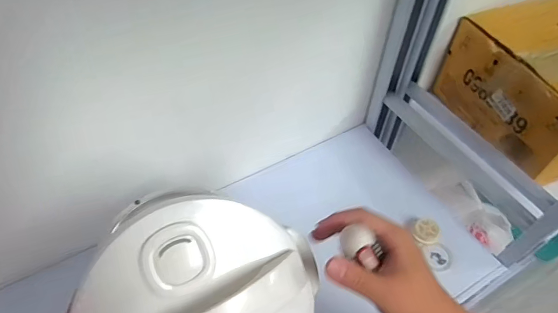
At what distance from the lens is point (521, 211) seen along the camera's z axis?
0.664 meters

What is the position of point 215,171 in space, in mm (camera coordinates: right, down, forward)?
(-138, 34, 842)

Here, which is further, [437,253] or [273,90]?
[273,90]

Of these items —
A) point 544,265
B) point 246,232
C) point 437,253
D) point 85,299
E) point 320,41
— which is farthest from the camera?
point 544,265

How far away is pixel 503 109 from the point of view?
0.790 meters

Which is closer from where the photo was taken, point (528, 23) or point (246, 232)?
point (246, 232)

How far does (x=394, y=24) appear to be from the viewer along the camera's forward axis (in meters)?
0.713

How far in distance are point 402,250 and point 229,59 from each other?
59.4cm

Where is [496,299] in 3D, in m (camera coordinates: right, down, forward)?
(1.006, 0.662, 1.784)

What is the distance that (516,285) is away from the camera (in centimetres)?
175.1

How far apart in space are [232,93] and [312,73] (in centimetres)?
17.8

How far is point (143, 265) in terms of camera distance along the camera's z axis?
1.021 ft

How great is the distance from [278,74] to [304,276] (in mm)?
559

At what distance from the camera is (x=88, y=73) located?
74.1 cm

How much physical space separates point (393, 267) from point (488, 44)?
0.627 metres

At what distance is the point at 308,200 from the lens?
851mm

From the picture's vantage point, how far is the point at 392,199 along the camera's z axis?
819 mm

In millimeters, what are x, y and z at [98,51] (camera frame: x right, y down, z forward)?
(-349, -204, 745)

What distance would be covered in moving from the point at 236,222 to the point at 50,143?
1.825ft

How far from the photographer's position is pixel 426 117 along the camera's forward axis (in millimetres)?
830

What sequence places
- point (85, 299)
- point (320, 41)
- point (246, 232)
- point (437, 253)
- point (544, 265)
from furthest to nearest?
point (544, 265), point (320, 41), point (437, 253), point (246, 232), point (85, 299)

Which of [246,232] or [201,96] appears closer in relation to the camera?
[246,232]

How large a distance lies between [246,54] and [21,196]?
51.8 centimetres
